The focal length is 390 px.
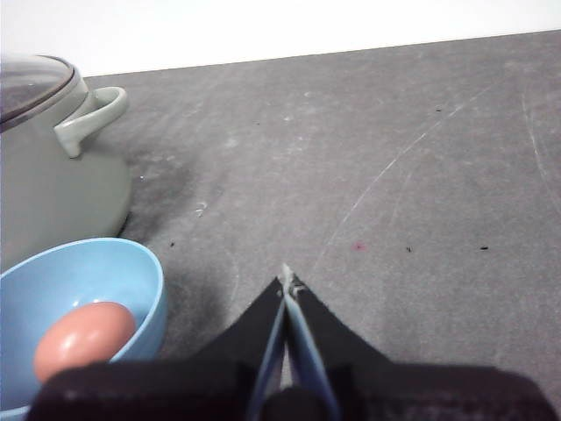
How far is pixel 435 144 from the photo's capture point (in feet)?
1.375

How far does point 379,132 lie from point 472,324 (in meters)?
0.267

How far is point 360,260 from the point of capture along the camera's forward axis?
0.299m

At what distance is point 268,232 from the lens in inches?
13.40

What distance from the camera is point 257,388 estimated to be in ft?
0.251

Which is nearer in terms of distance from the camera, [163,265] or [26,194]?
[26,194]

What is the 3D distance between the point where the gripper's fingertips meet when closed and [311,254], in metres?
0.180

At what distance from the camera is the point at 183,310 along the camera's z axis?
0.284 metres

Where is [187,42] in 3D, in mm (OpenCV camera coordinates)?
(-192, -320, 761)

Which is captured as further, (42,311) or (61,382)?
(42,311)

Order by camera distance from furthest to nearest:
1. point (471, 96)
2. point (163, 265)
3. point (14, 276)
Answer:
point (471, 96) > point (163, 265) > point (14, 276)

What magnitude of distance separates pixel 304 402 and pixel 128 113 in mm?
626

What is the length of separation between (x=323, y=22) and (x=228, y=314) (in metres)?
0.597

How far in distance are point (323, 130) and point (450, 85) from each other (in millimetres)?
196

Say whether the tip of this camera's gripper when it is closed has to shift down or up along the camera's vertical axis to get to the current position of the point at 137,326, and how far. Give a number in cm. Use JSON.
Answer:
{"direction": "down", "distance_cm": 5.0}

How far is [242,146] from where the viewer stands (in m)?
0.478

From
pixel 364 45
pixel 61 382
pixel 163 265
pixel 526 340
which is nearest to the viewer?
pixel 61 382

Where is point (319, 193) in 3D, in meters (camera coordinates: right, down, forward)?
(0.031, -0.015, 0.377)

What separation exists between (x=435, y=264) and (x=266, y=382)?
0.226 metres

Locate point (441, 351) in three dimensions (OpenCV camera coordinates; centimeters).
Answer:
(9.0, 8.3, 23.2)

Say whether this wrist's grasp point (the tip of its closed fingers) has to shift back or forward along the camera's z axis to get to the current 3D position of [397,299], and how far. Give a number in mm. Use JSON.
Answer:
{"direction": "forward", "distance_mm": 132}

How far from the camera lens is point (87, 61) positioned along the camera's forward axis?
0.815 metres

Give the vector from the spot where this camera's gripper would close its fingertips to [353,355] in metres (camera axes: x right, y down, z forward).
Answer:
(0.014, 0.004, -0.052)

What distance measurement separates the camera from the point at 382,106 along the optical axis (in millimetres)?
514

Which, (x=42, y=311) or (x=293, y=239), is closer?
(x=42, y=311)

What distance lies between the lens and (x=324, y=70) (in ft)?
2.156

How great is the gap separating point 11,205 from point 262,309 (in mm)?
224
